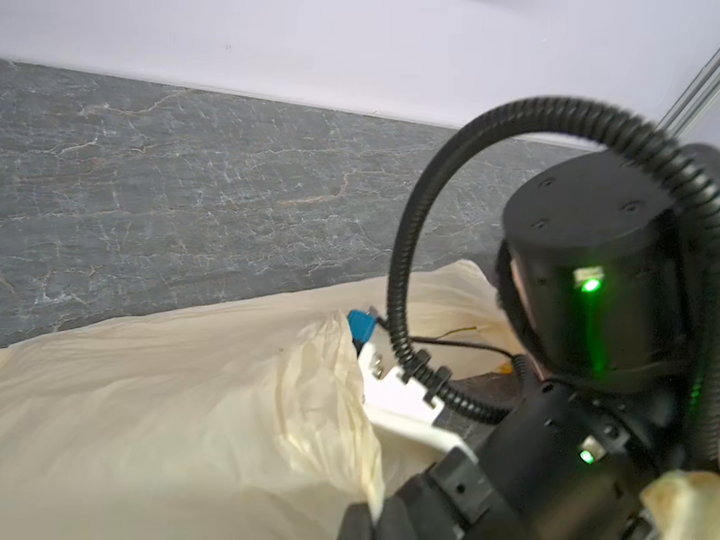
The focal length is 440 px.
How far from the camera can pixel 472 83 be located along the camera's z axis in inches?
27.39

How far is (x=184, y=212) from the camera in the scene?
45.1cm

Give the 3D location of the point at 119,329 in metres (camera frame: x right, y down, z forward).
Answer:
(-0.184, 0.043, 0.343)

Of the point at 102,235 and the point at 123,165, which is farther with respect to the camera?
the point at 123,165

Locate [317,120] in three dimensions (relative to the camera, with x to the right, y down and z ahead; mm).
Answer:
(-58, -193, 621)

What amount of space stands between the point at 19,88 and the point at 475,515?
0.605 m

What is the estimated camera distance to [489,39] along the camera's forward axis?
0.657m

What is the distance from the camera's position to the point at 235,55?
597 mm

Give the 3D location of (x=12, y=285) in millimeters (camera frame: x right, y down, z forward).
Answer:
(-276, 12, 357)

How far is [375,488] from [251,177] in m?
0.440

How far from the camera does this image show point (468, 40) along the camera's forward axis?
65.1 centimetres

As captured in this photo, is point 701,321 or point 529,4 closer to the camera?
point 701,321

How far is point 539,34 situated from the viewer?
2.189ft

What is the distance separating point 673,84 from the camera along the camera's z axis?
0.781 m

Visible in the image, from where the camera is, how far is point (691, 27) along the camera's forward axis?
709mm

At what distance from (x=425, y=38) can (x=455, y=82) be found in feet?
0.280

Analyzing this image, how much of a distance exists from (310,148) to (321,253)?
0.169 m

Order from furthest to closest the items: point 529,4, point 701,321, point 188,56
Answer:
1. point 529,4
2. point 188,56
3. point 701,321

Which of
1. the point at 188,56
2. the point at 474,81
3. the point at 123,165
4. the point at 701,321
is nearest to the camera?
the point at 701,321

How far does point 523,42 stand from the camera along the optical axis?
2.200ft

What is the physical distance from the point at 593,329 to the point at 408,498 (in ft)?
0.256

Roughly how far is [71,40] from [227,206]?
29.2 cm
